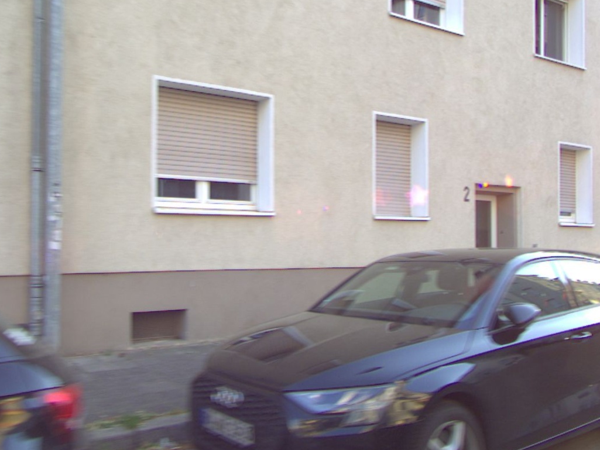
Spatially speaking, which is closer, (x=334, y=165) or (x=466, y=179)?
(x=334, y=165)

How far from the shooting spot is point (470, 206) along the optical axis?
10.8 meters

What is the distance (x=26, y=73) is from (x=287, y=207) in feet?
12.4

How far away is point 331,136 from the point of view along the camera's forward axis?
861 centimetres

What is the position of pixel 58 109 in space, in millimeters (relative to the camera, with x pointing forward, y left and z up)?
(6037, 2663, 1227)

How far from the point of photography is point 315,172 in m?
8.39

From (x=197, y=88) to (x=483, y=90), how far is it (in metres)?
5.77

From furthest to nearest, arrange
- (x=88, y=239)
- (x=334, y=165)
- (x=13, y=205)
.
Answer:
(x=334, y=165) → (x=88, y=239) → (x=13, y=205)

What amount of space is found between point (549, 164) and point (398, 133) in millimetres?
3986

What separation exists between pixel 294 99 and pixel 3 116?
13.1ft

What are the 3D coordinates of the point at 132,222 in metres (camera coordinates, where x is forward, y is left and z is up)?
(6.57, 1.97, 0.03)

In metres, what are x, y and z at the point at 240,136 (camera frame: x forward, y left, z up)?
(7.99, 0.83, 1.19)

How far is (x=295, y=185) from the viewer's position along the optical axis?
820cm

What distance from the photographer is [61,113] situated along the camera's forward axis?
6.03m

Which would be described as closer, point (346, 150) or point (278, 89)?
point (278, 89)

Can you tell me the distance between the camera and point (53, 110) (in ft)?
19.0

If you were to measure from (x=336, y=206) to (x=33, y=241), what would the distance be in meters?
4.46

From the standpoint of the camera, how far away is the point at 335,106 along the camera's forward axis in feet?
28.4

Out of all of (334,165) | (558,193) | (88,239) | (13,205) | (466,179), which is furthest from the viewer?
(558,193)

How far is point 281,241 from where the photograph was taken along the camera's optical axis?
8.03 metres

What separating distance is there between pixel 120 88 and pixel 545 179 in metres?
8.91

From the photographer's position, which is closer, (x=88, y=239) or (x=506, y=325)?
(x=506, y=325)

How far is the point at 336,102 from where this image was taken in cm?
866
